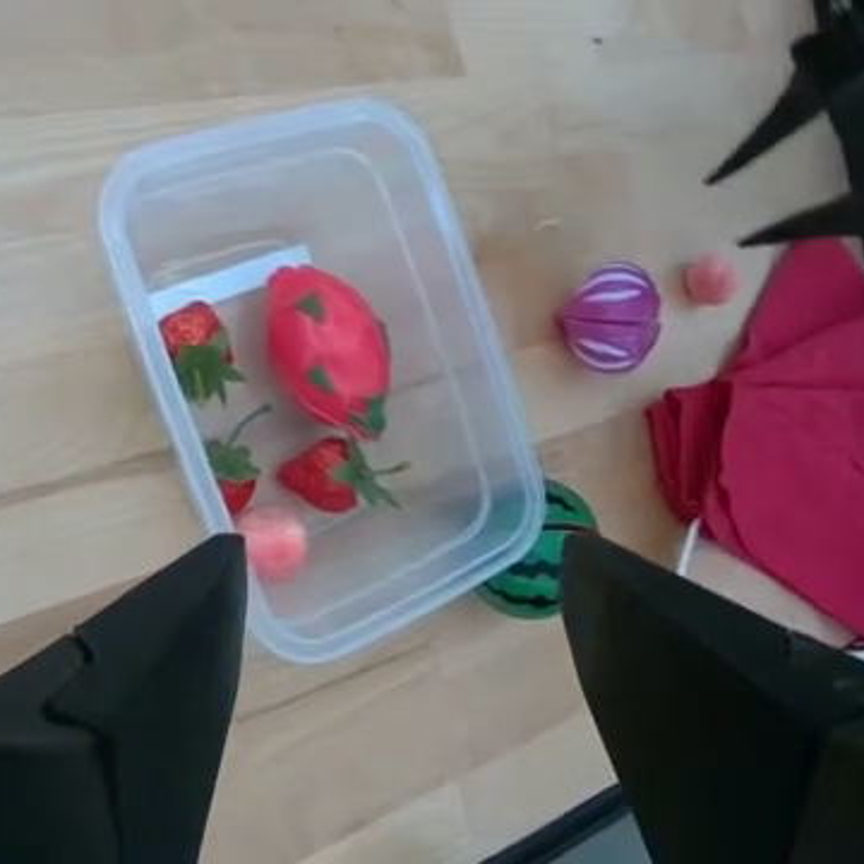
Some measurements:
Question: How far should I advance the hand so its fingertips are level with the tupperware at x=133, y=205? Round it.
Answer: Approximately 0.15 meters

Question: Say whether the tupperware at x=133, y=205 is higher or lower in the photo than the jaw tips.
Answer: Higher

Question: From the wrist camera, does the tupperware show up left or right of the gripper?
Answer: Left

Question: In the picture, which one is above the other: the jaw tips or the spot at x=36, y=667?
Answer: The jaw tips

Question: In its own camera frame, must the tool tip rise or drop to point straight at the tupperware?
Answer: Up

